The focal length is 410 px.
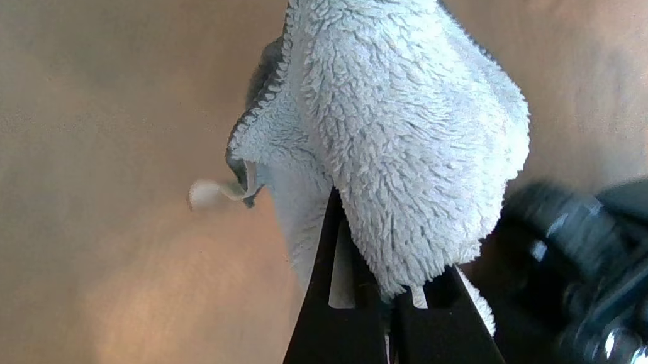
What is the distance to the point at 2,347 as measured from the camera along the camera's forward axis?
0.988ft

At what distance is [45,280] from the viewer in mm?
297

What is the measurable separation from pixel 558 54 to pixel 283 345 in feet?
1.350

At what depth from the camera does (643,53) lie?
44.1 cm

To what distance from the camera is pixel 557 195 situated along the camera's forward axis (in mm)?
388

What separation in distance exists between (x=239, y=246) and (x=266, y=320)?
94 mm

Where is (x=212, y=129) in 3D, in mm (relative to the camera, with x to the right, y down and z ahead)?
(-83, -39, 310)

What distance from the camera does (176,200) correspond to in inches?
12.52

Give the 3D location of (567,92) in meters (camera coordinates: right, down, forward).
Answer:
(0.263, -0.097, 0.436)

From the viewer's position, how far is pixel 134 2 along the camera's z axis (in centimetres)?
26.0

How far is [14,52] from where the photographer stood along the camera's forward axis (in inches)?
9.64

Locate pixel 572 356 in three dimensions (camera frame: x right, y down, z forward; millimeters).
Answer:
(184, 129, 288)

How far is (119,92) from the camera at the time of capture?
0.276 metres

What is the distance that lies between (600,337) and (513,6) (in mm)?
285

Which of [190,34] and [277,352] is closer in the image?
[190,34]

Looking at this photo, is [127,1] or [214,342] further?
[214,342]

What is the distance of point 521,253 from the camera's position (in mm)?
389

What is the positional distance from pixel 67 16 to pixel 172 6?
0.196 ft

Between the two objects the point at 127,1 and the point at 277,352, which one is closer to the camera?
the point at 127,1

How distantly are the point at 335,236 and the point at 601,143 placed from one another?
1.670 ft

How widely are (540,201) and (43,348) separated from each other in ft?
1.466
